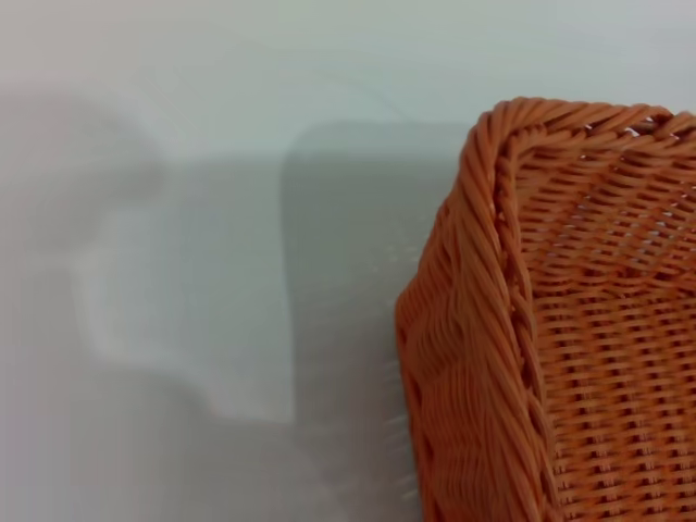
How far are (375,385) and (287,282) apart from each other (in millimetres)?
57

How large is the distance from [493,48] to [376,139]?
9.9 centimetres

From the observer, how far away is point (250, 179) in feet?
0.952

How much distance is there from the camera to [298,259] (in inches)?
11.24

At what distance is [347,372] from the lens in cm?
27.7

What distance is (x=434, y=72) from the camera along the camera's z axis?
34.4 centimetres

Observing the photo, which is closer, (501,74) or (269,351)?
(269,351)

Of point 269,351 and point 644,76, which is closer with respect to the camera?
point 269,351

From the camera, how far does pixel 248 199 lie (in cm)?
28.7

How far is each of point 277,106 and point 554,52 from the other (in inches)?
6.87

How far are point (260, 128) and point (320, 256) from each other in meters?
0.065

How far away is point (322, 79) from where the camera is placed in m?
0.319

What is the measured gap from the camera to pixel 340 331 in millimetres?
282

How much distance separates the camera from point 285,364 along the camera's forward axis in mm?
269

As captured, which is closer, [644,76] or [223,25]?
[223,25]

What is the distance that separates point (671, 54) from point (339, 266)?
0.903 ft

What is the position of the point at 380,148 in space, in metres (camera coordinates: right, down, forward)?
(0.019, -0.056, 0.318)

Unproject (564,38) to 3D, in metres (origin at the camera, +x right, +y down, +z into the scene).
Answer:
(0.130, -0.131, 0.389)

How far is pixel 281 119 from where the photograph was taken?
305 millimetres

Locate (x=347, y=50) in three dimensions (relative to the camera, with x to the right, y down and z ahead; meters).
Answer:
(0.003, -0.106, 0.329)
